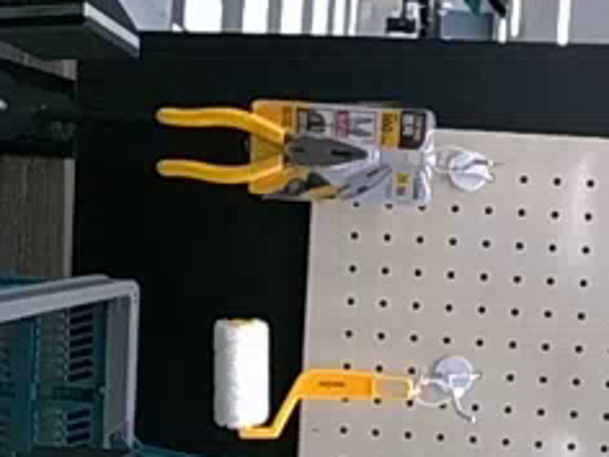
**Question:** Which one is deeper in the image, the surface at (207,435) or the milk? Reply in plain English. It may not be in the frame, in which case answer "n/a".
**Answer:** n/a

**Question:** Checking: how far is the paint roller from my camera right now? Reply in plain English. It may not be in the frame, in which case answer "n/a".
**Answer:** Estimated at 45.3 centimetres.

